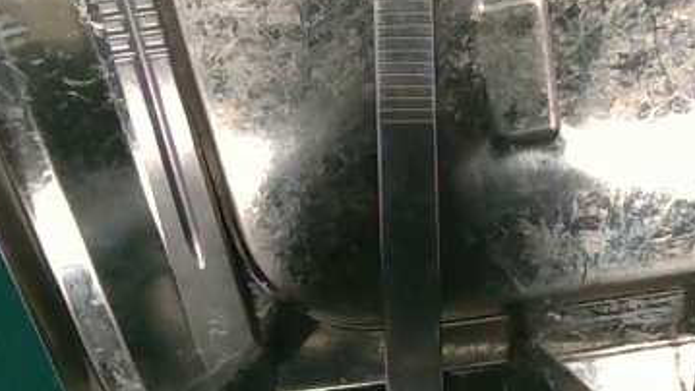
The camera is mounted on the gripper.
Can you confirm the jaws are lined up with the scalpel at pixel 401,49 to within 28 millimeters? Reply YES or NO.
NO.

